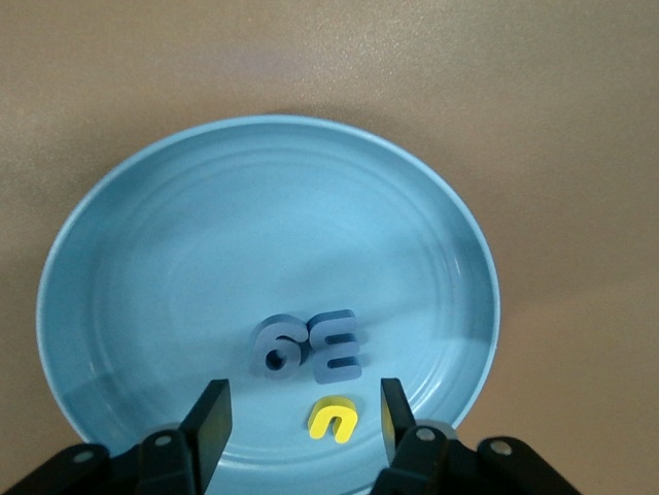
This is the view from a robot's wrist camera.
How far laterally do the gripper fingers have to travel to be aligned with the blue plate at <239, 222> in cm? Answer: Left by 3.0 centimetres
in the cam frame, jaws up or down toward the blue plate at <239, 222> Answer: Up
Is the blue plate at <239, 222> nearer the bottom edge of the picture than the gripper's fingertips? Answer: No
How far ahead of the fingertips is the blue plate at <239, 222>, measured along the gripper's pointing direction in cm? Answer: About 2.1 centimetres
